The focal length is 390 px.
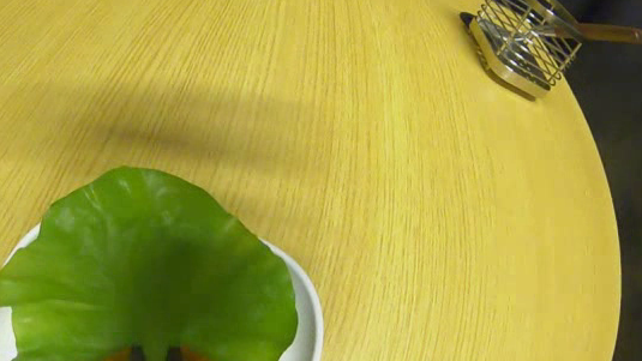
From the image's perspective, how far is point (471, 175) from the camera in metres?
0.267

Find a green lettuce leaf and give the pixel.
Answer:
(144, 266)

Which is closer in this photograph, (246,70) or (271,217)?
(271,217)

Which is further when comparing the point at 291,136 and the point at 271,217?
the point at 291,136

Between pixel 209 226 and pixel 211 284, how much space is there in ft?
0.093

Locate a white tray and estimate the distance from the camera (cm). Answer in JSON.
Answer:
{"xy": [307, 344], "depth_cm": 15.7}

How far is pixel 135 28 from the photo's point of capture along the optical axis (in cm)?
24.5

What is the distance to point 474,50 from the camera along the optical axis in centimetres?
37.5

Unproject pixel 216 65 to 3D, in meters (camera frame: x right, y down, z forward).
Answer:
(-0.064, -0.088, 0.245)

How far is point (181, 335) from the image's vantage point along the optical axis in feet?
0.437

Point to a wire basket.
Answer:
[523, 44]

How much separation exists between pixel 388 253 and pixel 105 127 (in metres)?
0.176

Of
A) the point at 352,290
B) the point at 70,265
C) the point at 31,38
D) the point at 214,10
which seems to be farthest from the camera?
the point at 214,10

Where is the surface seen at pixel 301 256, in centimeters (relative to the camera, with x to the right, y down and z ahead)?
(-0.8, 4.2, 19.2)

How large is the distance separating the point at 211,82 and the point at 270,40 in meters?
0.071

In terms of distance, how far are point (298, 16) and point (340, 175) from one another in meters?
0.173

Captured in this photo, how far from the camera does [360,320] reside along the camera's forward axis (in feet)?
0.606

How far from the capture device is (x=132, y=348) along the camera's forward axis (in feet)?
0.399

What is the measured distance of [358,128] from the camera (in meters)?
0.252

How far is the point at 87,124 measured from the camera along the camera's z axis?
19.1 cm
